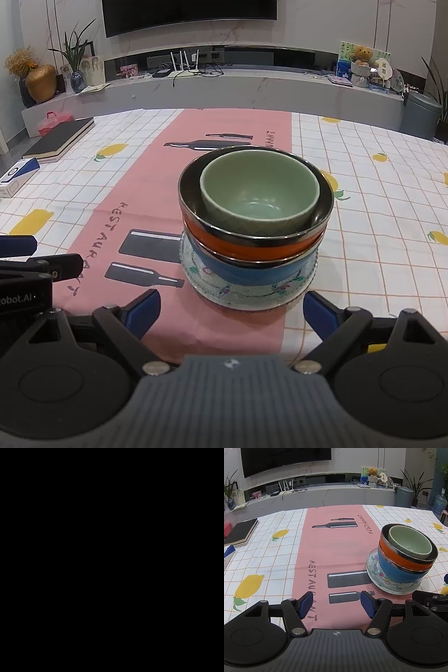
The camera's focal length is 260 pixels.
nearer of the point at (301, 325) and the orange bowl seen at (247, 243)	orange bowl seen at (247, 243)
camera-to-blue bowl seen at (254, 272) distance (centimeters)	18.9
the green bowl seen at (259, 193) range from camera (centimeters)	24.0
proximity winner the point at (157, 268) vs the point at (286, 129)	point at (157, 268)
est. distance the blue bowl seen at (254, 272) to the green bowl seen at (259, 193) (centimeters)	8.3
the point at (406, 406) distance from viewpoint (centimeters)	3.4
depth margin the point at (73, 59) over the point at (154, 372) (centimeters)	142.7
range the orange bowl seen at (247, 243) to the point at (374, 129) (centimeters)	61.2
